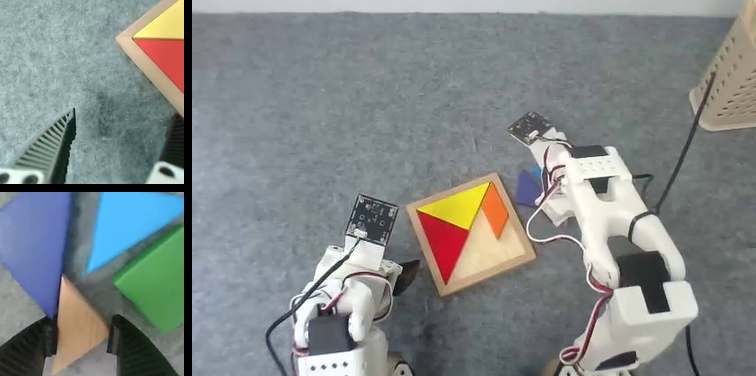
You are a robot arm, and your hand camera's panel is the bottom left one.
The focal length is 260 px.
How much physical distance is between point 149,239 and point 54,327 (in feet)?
0.180

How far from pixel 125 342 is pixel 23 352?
0.039 meters

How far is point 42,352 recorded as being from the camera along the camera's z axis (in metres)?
0.105

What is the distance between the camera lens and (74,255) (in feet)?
0.367

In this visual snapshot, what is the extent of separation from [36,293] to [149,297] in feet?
0.155

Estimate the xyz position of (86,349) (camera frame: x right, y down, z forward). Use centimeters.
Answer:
(-0.2, 3.0, 12.0)

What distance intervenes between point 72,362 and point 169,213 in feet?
0.251

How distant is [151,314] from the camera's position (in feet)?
0.378

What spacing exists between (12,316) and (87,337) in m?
0.035

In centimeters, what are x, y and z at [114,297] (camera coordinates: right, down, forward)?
(1.0, 0.6, 12.1)

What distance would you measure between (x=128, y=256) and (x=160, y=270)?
0.015m

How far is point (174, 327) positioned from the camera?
13.1 cm

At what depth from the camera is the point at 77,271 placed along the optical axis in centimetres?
11.5

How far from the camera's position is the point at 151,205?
0.099 m

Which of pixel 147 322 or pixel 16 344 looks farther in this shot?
pixel 147 322

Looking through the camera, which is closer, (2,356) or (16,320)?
(2,356)

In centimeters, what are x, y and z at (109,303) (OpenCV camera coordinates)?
(0.8, 0.9, 12.2)

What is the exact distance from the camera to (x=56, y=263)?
103mm

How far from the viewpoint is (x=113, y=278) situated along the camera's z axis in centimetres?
11.6

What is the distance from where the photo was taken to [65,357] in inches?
4.76

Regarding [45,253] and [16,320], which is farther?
[16,320]
